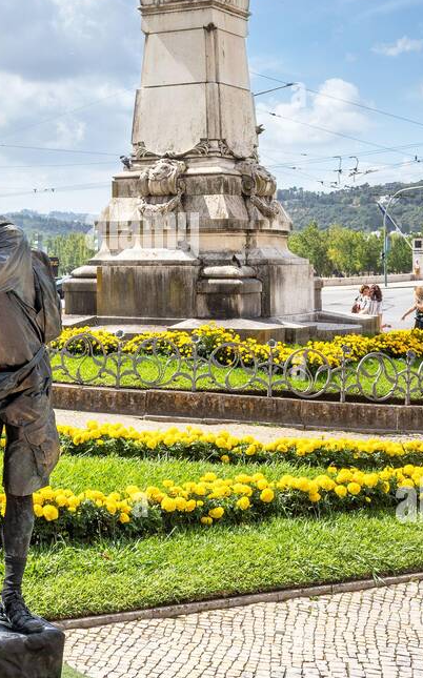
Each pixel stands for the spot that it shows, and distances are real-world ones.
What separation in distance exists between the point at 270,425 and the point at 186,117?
6792 millimetres

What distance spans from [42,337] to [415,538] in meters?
3.82

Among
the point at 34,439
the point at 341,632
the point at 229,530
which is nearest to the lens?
the point at 34,439

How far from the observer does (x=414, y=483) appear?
852 centimetres

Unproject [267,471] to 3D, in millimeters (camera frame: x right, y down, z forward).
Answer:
(471, 1118, 9232)

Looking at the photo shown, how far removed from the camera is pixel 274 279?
1685cm

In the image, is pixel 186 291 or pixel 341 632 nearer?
pixel 341 632

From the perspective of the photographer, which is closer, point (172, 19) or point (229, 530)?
point (229, 530)

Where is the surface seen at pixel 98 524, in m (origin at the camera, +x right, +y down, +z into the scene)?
(-0.76, 1.23, 7.23)

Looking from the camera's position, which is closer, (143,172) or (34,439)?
(34,439)

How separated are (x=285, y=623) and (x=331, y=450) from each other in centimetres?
376

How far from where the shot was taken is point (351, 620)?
608cm

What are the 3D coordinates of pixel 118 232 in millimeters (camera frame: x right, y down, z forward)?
(-1496, -1709, 17154)

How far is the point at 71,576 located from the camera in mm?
6321

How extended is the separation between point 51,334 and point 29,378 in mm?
239

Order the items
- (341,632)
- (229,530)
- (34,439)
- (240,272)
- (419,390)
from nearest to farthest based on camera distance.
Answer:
(34,439)
(341,632)
(229,530)
(419,390)
(240,272)

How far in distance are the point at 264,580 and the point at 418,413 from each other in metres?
6.02

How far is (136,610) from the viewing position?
19.5ft

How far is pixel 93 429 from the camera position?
997cm

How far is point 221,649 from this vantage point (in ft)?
18.1

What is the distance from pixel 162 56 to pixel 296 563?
1212 cm

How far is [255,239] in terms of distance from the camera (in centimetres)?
1702

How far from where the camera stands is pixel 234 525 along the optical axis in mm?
7709
